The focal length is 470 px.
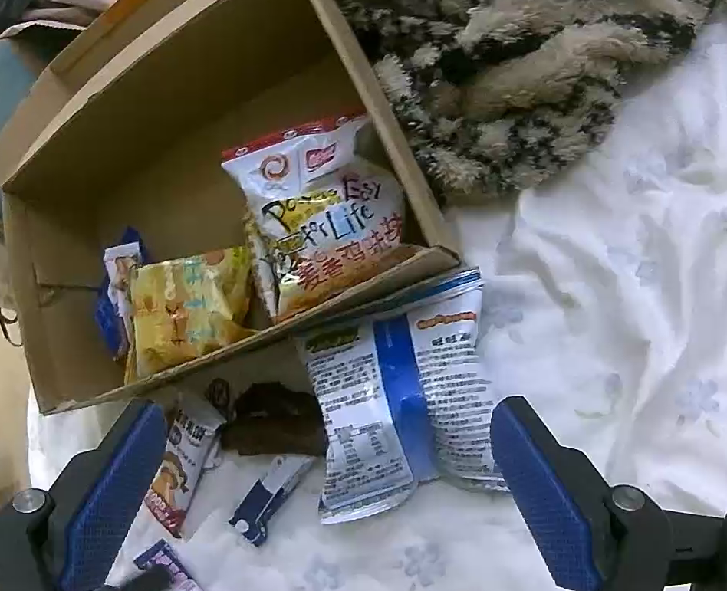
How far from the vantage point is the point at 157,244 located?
13.90 inches

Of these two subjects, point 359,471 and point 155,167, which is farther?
point 155,167

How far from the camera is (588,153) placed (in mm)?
241

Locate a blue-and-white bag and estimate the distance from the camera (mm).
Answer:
(400, 389), 208 mm

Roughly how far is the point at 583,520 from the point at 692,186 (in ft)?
0.71

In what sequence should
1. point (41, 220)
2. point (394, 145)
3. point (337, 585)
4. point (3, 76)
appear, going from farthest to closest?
point (3, 76), point (41, 220), point (337, 585), point (394, 145)

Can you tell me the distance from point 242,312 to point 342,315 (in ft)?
0.28

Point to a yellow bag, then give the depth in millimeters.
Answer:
(186,303), 284 millimeters

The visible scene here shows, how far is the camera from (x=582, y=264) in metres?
0.23

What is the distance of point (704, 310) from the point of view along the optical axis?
0.599 ft

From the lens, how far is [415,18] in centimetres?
28.2

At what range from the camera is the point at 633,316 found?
8.01 inches

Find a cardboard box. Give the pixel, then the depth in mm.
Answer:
(192,73), 271 mm

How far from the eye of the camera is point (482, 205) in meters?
0.27

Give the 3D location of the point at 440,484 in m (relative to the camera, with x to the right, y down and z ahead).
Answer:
(0.040, 0.096, 0.227)

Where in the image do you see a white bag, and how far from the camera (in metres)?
(324, 220), 0.251 metres

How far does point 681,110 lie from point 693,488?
0.20 m

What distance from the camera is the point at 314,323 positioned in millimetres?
243

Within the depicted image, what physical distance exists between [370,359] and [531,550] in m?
0.12

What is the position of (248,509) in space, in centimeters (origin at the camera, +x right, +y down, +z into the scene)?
(-6.8, 13.2, 26.3)

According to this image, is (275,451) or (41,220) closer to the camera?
(275,451)
